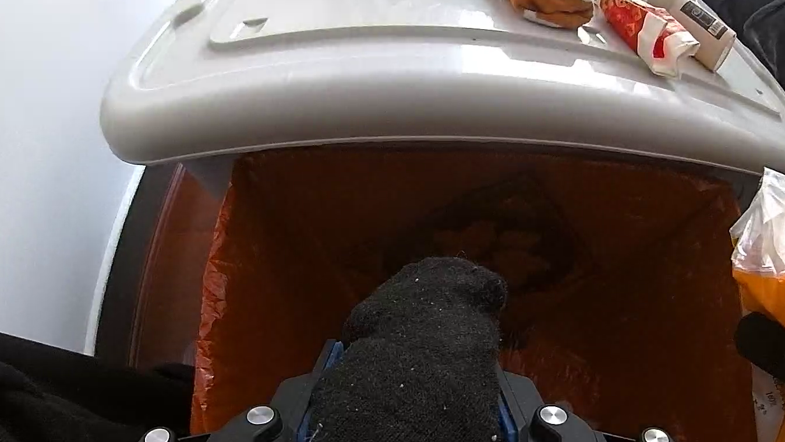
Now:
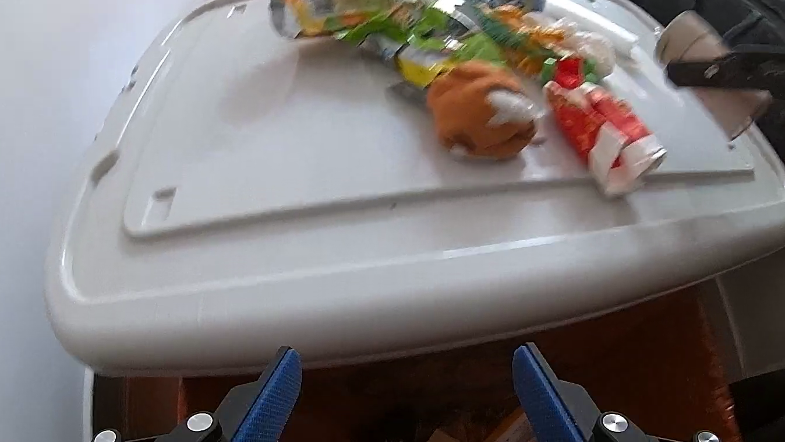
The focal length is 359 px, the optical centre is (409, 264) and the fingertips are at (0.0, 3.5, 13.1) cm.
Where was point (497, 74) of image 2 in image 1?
out of view
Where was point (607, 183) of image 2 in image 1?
[651, 61]
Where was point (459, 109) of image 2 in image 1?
out of view
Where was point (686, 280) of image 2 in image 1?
[725, 158]
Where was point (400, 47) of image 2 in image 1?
out of view
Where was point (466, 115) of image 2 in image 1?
out of view
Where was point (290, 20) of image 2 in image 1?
out of view
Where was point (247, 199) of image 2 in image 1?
[339, 22]
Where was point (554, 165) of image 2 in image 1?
[607, 44]
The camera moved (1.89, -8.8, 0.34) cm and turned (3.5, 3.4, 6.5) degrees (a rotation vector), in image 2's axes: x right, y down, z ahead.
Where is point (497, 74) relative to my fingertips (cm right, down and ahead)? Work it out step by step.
In image 1: out of view, so can't triangulate
Depth by eye: about 16.4 cm
Right of the camera: about 4.5 cm
Down from the camera: about -9.9 cm
Offset = (right, down, depth) - fingertips = (4.5, -9.9, 16.4) - (0.0, 3.5, 13.1) = (4.5, -13.4, 3.3) cm
Between the fingers? no
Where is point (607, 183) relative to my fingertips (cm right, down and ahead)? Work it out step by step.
In image 1: (651, 61)
Lens distortion: too large to triangulate
Depth by eye: about 16.8 cm
Right of the camera: about 10.6 cm
Down from the camera: about -4.3 cm
Offset = (right, down, depth) - fingertips = (10.6, -4.3, 16.8) - (0.0, 3.5, 13.1) = (10.6, -7.8, 3.7) cm
Between the fingers? no
